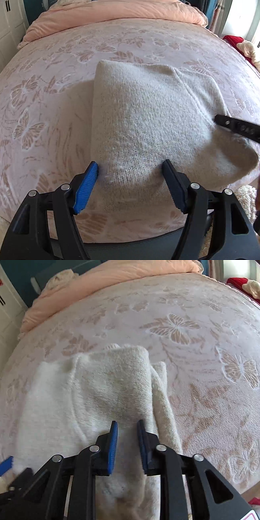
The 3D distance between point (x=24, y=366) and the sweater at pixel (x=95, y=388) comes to 48.2 cm.
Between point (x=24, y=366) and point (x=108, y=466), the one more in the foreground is point (x=108, y=466).
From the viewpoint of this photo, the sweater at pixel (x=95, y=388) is 15.0 cm away.
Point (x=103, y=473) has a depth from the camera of 6.2 cm.
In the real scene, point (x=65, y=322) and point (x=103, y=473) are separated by 60.1 cm, point to point.
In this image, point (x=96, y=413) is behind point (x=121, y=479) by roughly 3.6 cm.
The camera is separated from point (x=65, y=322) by 45.3 cm.
